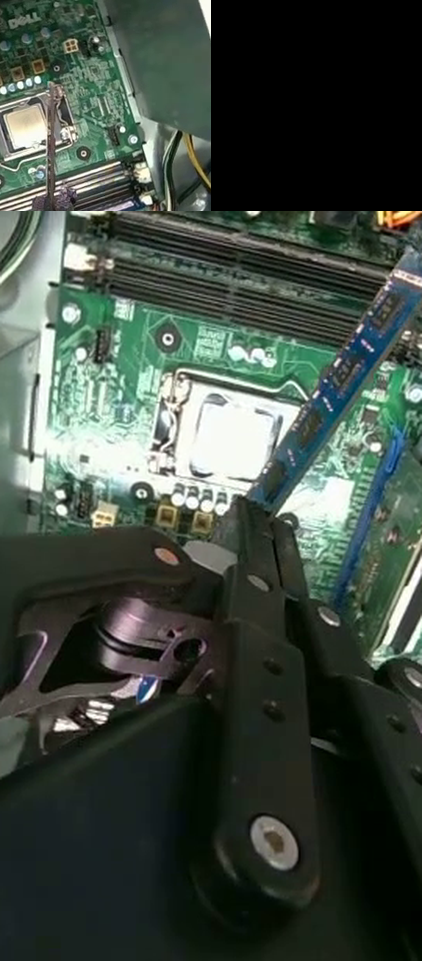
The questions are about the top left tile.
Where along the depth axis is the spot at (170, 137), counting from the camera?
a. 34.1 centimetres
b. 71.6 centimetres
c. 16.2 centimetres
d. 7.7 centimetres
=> a.
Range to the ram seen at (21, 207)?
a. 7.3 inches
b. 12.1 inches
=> b.
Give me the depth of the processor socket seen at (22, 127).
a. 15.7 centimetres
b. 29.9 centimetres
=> b.
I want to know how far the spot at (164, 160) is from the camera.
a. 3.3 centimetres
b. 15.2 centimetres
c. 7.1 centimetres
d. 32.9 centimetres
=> d.
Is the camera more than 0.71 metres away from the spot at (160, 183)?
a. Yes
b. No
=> b.
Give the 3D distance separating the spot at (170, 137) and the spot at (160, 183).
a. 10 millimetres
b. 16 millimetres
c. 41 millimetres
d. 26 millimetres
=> c.
